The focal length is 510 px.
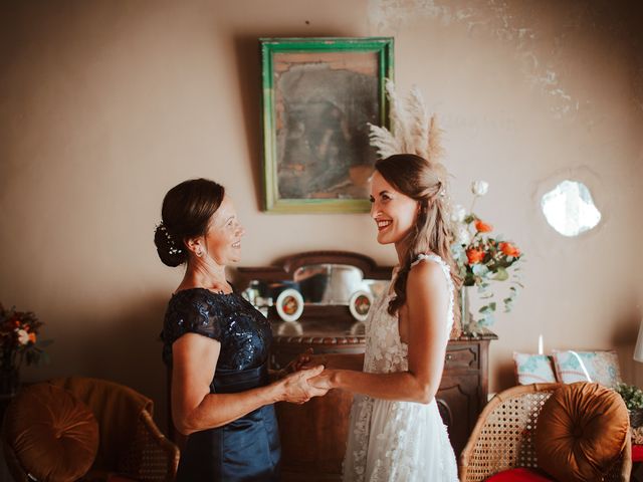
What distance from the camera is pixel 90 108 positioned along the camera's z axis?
3.22m

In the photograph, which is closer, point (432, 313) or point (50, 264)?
point (432, 313)

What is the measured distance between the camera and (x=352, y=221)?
127 inches

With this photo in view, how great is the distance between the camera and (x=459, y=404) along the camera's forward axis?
2.72 meters

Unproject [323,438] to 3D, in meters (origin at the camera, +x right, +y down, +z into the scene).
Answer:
(0.01, 1.06, 2.71)

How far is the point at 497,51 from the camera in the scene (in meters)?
3.17

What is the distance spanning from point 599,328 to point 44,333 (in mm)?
3561

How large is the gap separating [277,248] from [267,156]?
1.93 feet

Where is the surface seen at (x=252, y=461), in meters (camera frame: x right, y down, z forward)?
(-0.22, 0.71, 1.64)

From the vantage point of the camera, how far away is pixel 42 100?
3232 millimetres

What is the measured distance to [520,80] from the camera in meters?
3.17

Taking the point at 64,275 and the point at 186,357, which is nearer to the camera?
the point at 186,357

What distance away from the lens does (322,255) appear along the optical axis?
319 centimetres

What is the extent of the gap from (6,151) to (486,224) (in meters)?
3.03

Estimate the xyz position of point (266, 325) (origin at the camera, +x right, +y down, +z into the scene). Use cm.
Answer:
(-19, 30, 178)

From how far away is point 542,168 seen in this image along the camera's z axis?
3195 mm

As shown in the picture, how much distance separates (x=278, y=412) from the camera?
274cm

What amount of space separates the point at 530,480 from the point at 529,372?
0.86m

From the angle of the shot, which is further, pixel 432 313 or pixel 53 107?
pixel 53 107

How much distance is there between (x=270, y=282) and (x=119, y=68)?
5.45 ft

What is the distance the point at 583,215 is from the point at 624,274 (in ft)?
1.52
